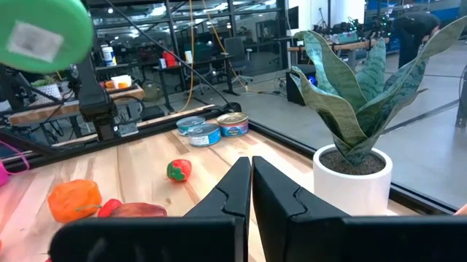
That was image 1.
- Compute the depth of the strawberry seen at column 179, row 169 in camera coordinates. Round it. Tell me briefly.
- Somewhere near 45 centimeters.
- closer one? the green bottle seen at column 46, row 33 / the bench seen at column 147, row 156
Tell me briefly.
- That's the green bottle.
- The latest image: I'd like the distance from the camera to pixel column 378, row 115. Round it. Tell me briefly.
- It's 25 centimeters away.
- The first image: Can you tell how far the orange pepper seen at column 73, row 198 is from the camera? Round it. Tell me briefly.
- Maybe 37 centimeters.
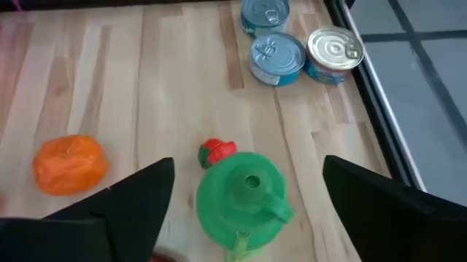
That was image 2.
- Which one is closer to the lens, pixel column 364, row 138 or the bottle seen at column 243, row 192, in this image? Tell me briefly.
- The bottle seen at column 243, row 192, I think.
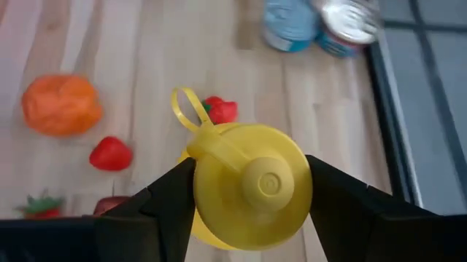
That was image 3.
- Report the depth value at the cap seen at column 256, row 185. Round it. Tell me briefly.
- I'd say 8 centimeters.
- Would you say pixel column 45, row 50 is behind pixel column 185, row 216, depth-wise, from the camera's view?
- yes
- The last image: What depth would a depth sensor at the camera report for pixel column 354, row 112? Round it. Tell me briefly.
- Depth: 35 centimeters.
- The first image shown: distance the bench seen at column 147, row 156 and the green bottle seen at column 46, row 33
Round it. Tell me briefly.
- They're about 47 centimeters apart.
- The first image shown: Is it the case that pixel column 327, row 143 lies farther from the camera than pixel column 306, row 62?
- no
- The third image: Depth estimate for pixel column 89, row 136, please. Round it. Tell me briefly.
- The depth is 30 centimeters.
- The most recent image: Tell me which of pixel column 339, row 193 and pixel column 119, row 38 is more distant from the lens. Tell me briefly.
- Pixel column 119, row 38.
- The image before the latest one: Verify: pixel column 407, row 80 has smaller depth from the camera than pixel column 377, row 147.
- no
